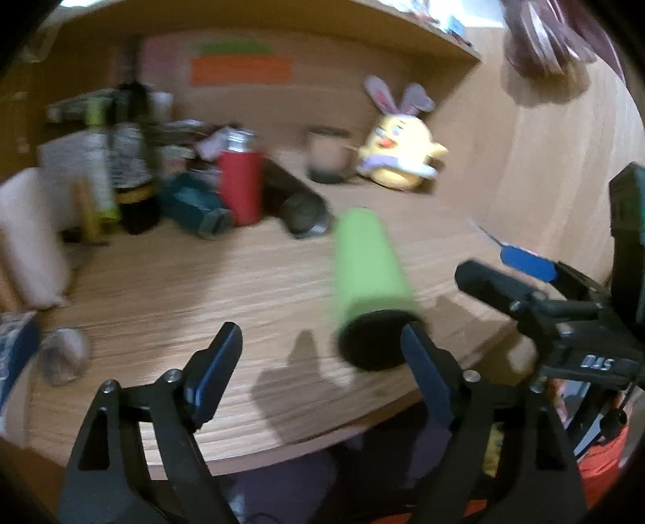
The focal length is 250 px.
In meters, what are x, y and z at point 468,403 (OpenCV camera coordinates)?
(0.046, 0.045, 0.059)

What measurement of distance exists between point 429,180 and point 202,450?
2.088ft

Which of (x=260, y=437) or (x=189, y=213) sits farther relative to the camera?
(x=189, y=213)

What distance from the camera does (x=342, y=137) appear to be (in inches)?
17.62

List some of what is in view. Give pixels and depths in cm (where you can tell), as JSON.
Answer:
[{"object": "table", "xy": [201, 290], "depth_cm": 22.4}, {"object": "green cup", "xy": [368, 266]}]

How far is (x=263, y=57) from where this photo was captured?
14.13 inches

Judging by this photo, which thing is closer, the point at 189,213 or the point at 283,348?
the point at 283,348

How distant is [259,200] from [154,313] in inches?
7.85

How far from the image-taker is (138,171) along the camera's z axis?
24.4 cm

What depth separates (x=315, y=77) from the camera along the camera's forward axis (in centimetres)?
42.6

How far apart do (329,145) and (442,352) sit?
0.456 m

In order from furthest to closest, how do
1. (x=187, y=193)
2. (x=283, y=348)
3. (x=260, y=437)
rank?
(x=187, y=193)
(x=283, y=348)
(x=260, y=437)

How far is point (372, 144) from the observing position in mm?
511

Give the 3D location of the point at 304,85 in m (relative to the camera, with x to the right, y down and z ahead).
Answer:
(-0.038, -0.377, 0.432)

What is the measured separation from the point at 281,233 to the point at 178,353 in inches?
8.17

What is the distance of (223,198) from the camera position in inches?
11.96

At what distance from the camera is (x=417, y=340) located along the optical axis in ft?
0.312

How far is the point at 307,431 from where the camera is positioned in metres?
0.132
